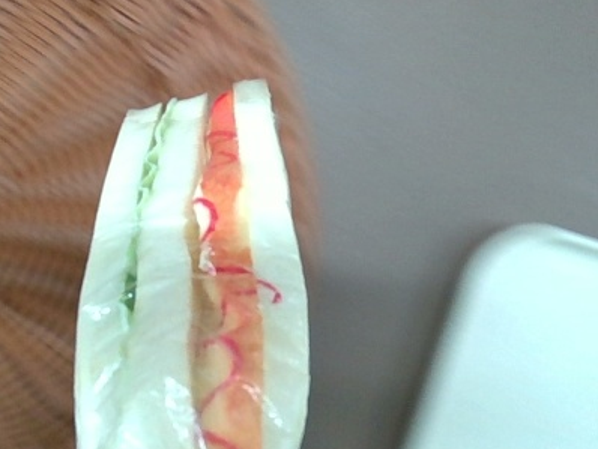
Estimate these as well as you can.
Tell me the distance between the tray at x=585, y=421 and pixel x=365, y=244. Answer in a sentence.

Taking depth into account, the tray at x=585, y=421 and pixel x=365, y=244 are 14 centimetres apart.

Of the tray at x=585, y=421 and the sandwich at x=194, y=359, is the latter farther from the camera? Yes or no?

no

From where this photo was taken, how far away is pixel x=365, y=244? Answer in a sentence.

The distance from the camera to pixel x=365, y=244 comes out to 26 centimetres.

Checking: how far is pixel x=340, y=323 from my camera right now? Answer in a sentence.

The distance from the camera to pixel x=340, y=323 is 26 centimetres.

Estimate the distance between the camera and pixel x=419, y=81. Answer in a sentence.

The depth of pixel x=419, y=81 is 26 centimetres.

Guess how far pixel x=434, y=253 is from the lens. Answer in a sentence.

The photo places pixel x=434, y=253 at a depth of 27 centimetres.

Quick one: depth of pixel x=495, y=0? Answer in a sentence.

The camera sees pixel x=495, y=0 at a depth of 26 centimetres.

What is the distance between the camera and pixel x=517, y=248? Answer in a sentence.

Along the camera's viewing axis, pixel x=517, y=248 is 27 centimetres out.

